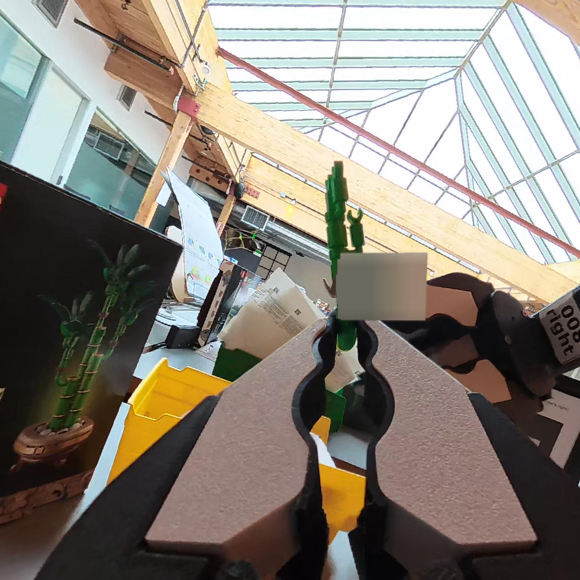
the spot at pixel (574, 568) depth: 1.9 inches.
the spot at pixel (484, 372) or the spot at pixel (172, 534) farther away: The spot at pixel (484, 372).
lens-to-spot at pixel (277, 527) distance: 2.5 inches.
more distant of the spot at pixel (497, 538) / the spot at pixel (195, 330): The spot at pixel (195, 330).
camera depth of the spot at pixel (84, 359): 13.9 inches.
